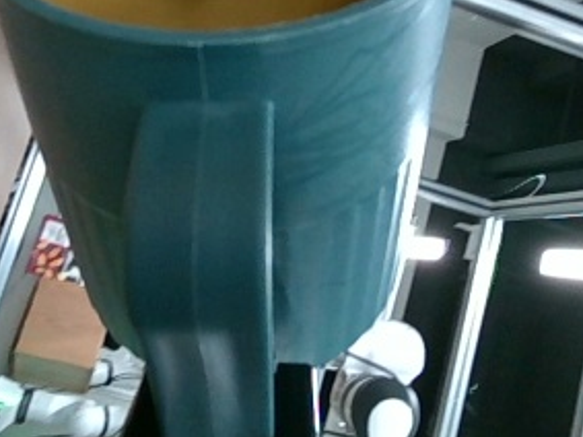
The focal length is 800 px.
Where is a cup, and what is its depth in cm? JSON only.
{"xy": [227, 73], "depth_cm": 10.4}
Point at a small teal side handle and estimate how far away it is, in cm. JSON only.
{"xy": [200, 165], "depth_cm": 10.2}
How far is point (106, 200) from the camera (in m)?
0.121
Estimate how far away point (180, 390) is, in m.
0.111
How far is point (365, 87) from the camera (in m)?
0.115
